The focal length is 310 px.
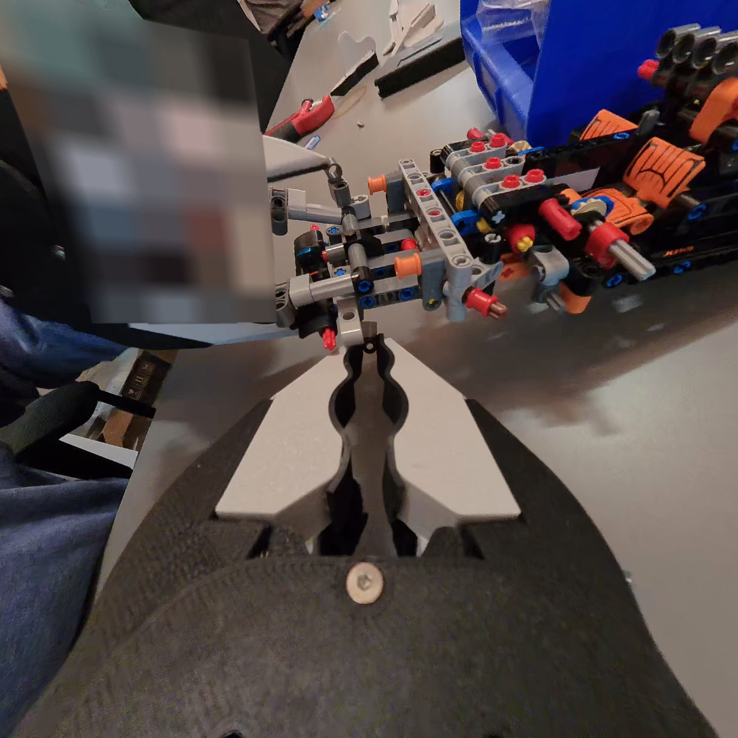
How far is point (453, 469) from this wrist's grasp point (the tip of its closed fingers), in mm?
90

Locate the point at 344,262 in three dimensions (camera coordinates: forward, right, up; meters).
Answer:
(0.139, -0.011, 0.048)

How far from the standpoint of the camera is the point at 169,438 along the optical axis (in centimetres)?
28.2

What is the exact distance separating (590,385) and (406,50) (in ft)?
1.668

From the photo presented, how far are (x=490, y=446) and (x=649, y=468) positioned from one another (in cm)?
8.7

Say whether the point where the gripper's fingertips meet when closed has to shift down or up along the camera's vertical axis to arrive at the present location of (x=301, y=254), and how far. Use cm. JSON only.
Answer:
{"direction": "up", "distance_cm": 3.9}

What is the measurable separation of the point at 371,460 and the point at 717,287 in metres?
0.179

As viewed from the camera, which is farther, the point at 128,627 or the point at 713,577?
the point at 713,577

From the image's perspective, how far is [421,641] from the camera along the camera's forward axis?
0.043 m

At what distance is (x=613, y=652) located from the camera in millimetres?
43

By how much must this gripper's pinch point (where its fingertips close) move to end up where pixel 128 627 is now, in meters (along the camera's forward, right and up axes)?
(-0.105, -0.037, -0.055)

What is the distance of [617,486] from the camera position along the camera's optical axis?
12.0 centimetres

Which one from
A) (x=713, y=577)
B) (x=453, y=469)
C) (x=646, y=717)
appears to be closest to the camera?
(x=646, y=717)

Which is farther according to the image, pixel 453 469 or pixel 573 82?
pixel 573 82

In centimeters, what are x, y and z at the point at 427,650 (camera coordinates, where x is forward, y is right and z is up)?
(4.3, 0.8, -3.9)

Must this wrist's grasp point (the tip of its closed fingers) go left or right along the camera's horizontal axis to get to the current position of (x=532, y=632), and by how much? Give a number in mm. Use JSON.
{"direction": "right", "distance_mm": 23}

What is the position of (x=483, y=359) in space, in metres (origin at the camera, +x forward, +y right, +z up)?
(0.172, 0.064, 0.005)

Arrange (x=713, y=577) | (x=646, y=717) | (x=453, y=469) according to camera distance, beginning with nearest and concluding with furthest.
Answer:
(x=646, y=717)
(x=453, y=469)
(x=713, y=577)

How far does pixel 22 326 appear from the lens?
0.231 meters

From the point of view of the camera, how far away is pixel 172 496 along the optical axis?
6.6cm

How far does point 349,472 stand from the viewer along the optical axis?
17.2 centimetres

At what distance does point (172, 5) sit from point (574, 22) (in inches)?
34.87

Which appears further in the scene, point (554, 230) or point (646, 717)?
point (554, 230)

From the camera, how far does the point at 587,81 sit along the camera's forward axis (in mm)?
151

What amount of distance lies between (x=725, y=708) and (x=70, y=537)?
341 mm

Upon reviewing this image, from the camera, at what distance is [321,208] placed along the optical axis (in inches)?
5.78

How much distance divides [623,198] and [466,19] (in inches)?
11.06
